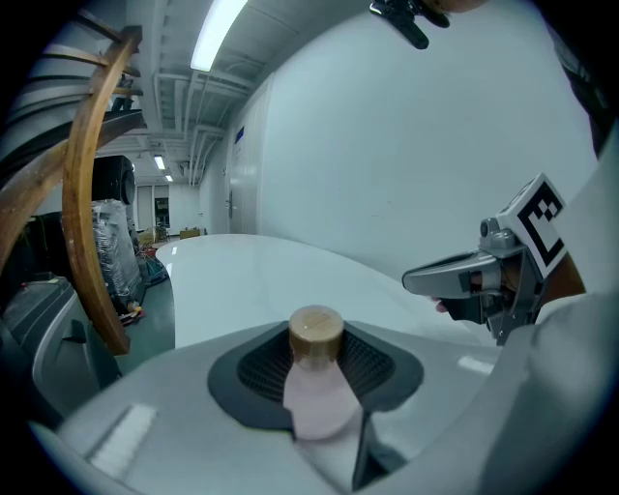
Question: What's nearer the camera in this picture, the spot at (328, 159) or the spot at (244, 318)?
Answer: The spot at (244, 318) is closer to the camera.

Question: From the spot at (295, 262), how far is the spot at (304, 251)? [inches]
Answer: Around 4.8 in.

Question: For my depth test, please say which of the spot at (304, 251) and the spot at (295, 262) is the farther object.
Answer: The spot at (304, 251) sits farther back.

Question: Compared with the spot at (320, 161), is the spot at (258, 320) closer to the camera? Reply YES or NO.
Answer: YES

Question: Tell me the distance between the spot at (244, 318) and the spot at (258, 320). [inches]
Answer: 0.9 in

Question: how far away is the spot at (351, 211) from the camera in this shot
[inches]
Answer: 20.0 in.

